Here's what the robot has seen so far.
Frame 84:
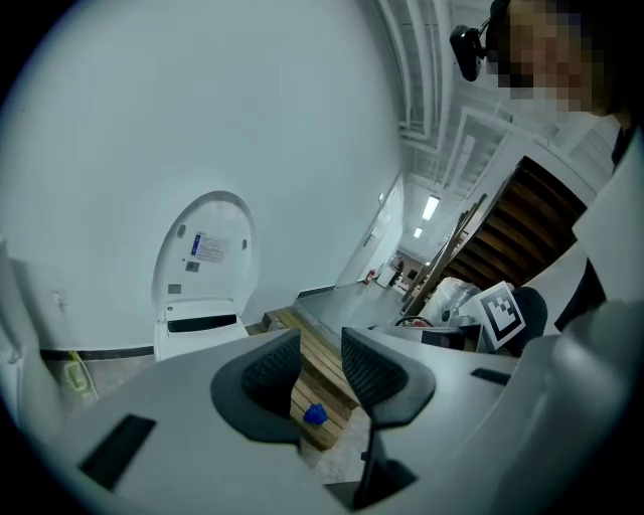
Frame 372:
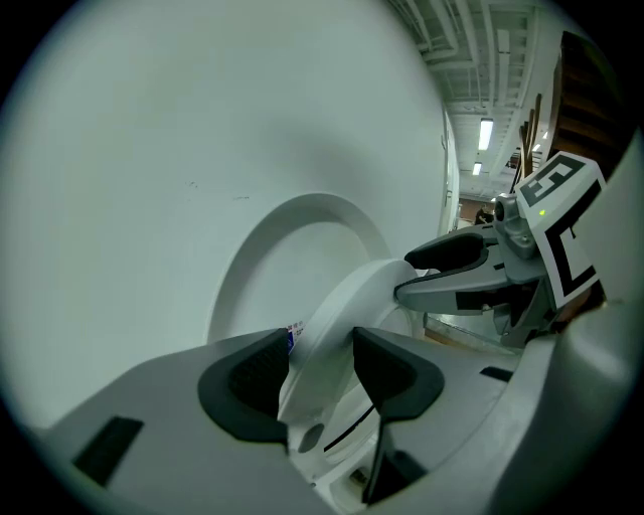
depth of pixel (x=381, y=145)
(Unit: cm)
38.0 centimeters
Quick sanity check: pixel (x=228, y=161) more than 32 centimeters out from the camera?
no
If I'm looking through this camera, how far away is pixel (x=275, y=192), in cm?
19.9 centimeters
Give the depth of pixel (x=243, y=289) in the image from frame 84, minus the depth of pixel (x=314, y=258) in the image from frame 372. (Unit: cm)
44.4 centimeters
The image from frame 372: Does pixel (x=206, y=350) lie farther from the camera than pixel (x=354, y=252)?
no
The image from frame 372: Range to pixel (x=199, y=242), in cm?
14.3 centimeters
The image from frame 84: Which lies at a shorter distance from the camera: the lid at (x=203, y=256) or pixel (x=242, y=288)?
the lid at (x=203, y=256)
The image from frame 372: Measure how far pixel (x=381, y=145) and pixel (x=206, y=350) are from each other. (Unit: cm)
54.7 centimeters
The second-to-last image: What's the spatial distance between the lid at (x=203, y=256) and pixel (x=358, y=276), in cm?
291.5 centimeters
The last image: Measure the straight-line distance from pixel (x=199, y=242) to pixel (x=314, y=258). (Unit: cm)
15.7 centimeters
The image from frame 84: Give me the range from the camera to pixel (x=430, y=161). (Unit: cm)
177.5 centimeters
